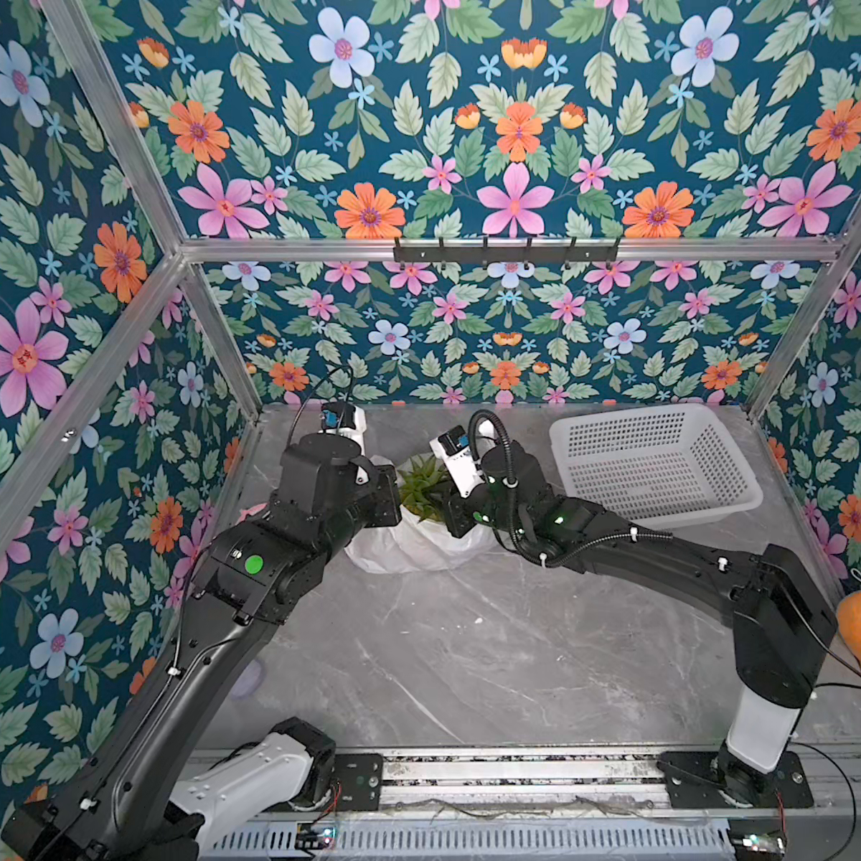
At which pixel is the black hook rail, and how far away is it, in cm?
(574, 252), 93.1 cm
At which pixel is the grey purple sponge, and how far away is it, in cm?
(249, 680), 82.9 cm
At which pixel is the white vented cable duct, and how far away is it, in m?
(645, 839), 0.712 m
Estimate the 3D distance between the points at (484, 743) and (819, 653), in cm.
50.7
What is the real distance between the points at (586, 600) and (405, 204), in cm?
75.6
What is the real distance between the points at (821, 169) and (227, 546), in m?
1.033
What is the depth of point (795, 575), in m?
0.489
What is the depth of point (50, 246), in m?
0.696
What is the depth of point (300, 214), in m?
0.911
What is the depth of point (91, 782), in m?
0.376
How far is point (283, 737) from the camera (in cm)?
64.9
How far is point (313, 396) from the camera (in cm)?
124.2
